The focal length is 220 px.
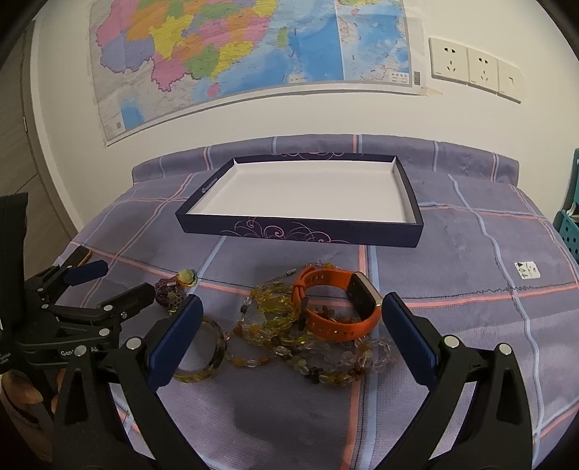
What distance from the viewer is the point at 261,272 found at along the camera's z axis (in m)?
0.215

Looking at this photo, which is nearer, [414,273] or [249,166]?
[414,273]

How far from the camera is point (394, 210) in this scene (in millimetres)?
261

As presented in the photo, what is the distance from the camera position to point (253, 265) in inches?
8.82

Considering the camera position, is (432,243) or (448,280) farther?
(432,243)

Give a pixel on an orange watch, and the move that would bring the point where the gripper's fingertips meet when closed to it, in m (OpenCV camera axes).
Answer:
(337, 302), offset (0.036, 0.022, 0.047)

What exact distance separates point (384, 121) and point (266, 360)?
43.8cm

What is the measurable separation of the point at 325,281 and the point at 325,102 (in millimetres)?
358

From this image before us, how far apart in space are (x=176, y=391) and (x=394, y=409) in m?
0.157

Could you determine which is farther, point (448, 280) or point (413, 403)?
point (448, 280)

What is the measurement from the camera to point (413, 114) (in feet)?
1.138

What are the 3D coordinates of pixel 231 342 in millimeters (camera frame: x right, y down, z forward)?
(-48, 88, 157)

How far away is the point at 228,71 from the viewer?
1.197 ft

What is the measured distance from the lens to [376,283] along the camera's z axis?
0.185 meters

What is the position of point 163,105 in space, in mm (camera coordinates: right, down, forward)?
(-333, -328, 435)

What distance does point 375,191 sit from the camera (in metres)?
0.299

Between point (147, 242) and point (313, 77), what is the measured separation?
409 mm

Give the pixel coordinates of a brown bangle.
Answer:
(206,347)

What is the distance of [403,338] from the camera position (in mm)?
80
